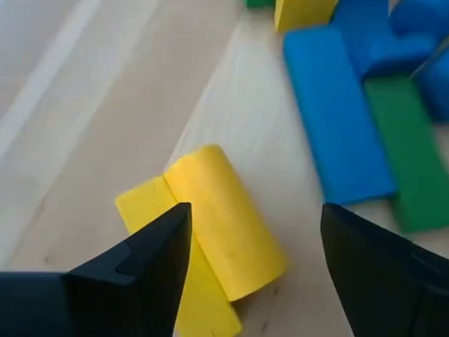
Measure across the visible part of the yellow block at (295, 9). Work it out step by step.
Real span ≈ 3.0 cm
Opposite edges: (275, 9), (333, 9)
Apparent span = 333 - 275 = 58 px
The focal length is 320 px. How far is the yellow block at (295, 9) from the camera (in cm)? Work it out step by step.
Depth = focal length * real span / apparent span = 320 * 3.0 / 58 = 16.6 cm
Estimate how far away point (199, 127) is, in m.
0.165
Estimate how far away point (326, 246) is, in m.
0.100
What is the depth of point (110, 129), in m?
0.166
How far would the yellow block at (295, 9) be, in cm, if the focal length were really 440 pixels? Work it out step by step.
Depth = focal length * real span / apparent span = 440 * 3.0 / 58 = 22.8 cm
